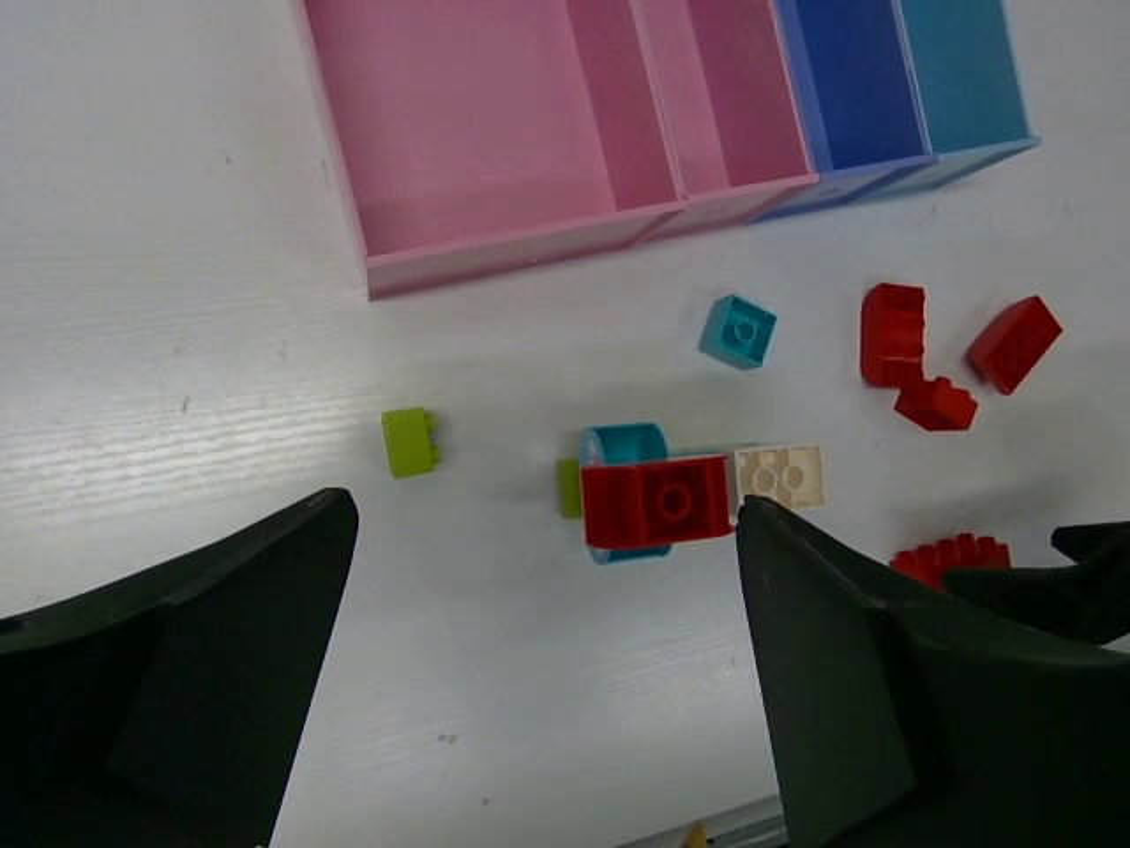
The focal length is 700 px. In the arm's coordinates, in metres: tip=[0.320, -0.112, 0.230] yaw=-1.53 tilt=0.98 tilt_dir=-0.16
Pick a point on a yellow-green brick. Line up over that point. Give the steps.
Yellow-green brick: at (410, 428)
Where the gripper would land: (432, 490)
Gap right in the picture ≈ -0.014 m
Gap up in the picture ≈ 0.030 m
Picture right, in the arm's axes = (cos(yaw), sin(yaw)) = (cos(-1.53), sin(-1.53)) = (0.041, -0.999)
Picture up, in the arm's axes = (-sin(yaw), cos(yaw)) = (0.999, 0.041)
Move = gap right × picture right + gap up × picture up = -0.014 × (0.041, -0.999) + 0.030 × (0.999, 0.041) = (0.029, 0.015) m
New position = tip + move = (0.320, -0.112) + (0.029, 0.015) = (0.349, -0.097) m
Length of the move = √(0.029² + 0.015²) = 0.033 m
Lined up already (within 0.02 m)? 0.033 ≥ 0.02, so no
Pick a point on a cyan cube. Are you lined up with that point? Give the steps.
Cyan cube: at (738, 327)
Where the gripper would land: (432, 490)
Gap right in the picture ≈ 0.169 m
Gap up in the picture ≈ 0.094 m
Picture right, in the arm's axes = (cos(yaw), sin(yaw)) = (cos(-1.53), sin(-1.53)) = (0.041, -0.999)
Picture up, in the arm's axes = (-sin(yaw), cos(yaw)) = (0.999, 0.041)
Move = gap right × picture right + gap up × picture up = 0.169 × (0.041, -0.999) + 0.094 × (0.999, 0.041) = (0.101, -0.165) m
New position = tip + move = (0.320, -0.112) + (0.101, -0.165) = (0.421, -0.277) m
Length of the move = √(0.101² + (-0.165)²) = 0.193 m
Lined up (within 0.02 m)? 0.193 ≥ 0.02, so no
